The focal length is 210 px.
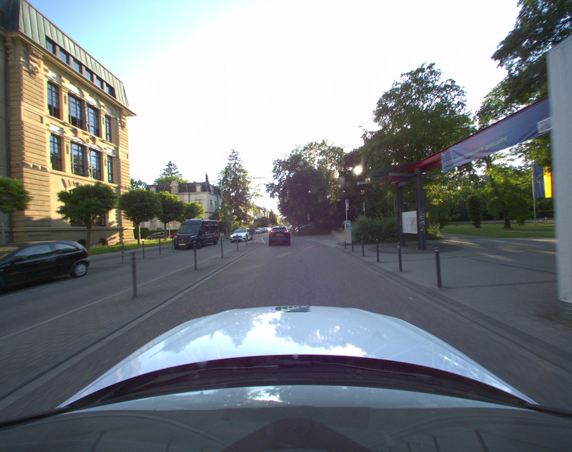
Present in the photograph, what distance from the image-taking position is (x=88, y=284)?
6.77 meters

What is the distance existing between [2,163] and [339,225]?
33456 mm

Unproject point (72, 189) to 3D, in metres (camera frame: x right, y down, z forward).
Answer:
(-20.31, -3.25, 19.94)

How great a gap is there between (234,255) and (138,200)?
50.3ft

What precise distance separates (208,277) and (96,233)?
23.3 m

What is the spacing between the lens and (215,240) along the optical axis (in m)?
21.8

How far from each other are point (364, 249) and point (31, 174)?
2541 centimetres

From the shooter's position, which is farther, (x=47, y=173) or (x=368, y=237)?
(x=47, y=173)

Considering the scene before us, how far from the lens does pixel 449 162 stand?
8204 millimetres

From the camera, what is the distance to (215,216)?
48.3 m

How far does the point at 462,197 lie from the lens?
35.6 meters

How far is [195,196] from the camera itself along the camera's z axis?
51845 millimetres

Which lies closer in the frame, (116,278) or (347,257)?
(116,278)

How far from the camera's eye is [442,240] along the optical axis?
14006mm

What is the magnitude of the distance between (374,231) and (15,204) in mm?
21896

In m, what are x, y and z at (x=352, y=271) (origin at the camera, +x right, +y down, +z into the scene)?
(2.06, 1.54, 7.09)

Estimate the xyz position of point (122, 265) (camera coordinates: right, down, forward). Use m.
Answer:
(-8.23, 1.96, 10.54)

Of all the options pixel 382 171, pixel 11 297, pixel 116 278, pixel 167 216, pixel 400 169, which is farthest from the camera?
pixel 167 216

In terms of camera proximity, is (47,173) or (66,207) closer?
(66,207)

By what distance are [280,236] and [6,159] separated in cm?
2119

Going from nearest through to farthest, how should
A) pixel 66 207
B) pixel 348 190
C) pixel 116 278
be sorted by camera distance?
pixel 116 278, pixel 66 207, pixel 348 190

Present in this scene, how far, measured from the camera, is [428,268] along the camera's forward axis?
6668mm

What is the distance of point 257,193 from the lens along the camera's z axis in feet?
228
